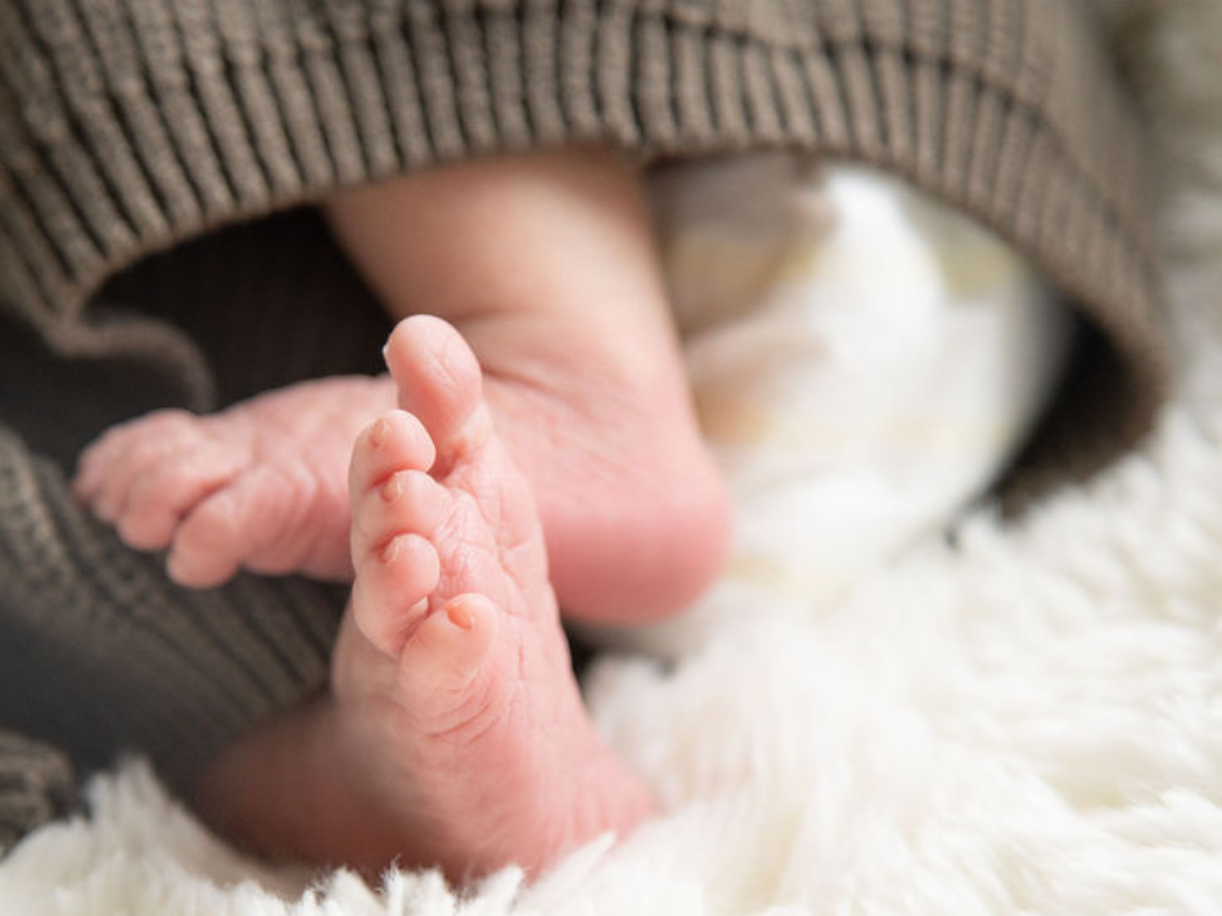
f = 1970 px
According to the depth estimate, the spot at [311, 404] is 26.3 cm from the camera.
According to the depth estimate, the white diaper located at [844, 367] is 29.2 cm from the camera.
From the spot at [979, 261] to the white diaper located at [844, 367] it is 3.0 cm.
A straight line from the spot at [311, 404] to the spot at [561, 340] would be 3.6 cm long.
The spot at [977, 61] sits 28.4 cm from the camera.
